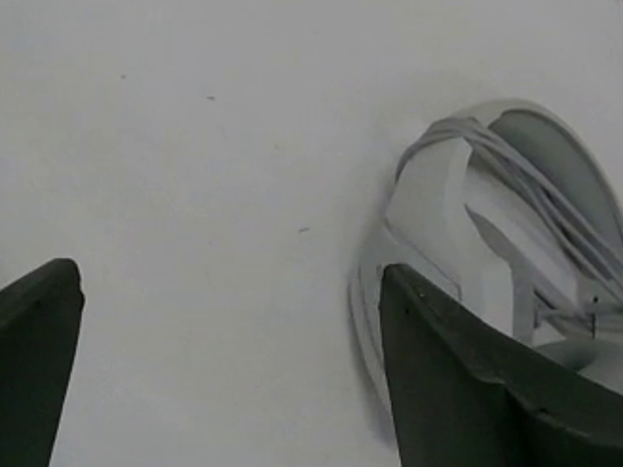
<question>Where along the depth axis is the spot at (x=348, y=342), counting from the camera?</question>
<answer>Approx. 42.3 cm.</answer>
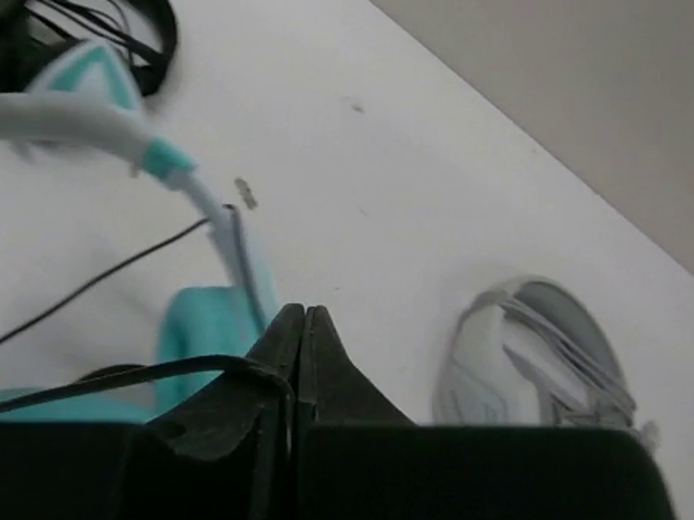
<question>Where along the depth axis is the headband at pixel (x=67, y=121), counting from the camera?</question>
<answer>Approx. 27.2 cm.</answer>
